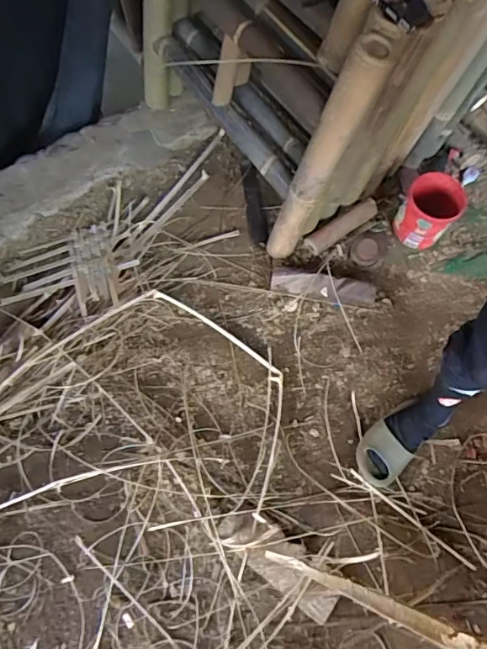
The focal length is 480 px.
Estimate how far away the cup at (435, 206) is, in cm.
127.6
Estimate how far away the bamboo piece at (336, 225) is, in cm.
133.2
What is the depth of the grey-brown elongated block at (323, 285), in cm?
127.7
